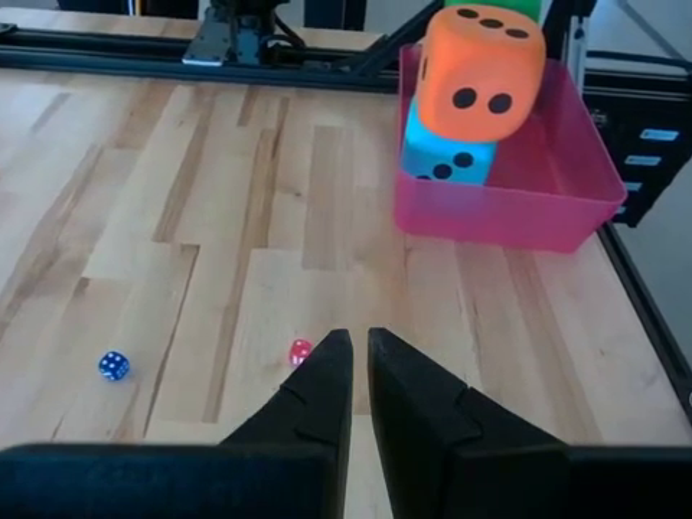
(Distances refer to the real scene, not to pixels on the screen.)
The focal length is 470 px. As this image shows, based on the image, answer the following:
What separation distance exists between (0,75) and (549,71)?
66.0 cm

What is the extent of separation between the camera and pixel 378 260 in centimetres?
40.4

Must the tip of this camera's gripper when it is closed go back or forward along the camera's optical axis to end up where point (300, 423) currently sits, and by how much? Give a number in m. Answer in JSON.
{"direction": "back", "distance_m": 0.048}

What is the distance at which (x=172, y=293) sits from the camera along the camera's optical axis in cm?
35.9

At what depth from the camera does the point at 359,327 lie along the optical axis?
35.5 cm

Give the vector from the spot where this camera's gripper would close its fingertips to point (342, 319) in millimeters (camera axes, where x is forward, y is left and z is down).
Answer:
(248, 7, 26)

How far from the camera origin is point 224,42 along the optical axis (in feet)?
1.965

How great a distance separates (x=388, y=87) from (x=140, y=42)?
33.4 cm

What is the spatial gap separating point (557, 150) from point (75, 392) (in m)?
0.505

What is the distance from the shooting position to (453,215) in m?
0.398

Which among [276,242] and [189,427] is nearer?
[189,427]

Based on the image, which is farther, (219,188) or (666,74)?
(666,74)

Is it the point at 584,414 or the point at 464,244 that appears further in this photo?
the point at 464,244

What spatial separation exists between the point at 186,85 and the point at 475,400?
59.2 centimetres

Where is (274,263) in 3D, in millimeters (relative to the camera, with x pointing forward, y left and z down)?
(390, 60, 3)

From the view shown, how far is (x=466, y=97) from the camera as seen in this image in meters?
0.353

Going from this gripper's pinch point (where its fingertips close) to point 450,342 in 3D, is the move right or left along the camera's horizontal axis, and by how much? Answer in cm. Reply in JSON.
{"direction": "right", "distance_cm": 7.4}

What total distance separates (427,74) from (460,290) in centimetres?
17.2

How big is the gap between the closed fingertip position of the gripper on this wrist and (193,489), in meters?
0.077

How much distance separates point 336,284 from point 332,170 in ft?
0.492

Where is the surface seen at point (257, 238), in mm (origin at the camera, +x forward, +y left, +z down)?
(407, 78, -18)

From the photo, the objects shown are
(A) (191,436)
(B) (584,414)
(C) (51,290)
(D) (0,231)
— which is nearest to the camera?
(A) (191,436)

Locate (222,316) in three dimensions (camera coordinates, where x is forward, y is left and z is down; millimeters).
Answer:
(349, 94, 43)

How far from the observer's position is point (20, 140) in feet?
1.537

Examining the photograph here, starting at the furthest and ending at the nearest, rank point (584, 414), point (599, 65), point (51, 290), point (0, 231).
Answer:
point (599, 65), point (0, 231), point (51, 290), point (584, 414)

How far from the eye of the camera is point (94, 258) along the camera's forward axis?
374 millimetres

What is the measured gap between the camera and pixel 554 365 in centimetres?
35.0
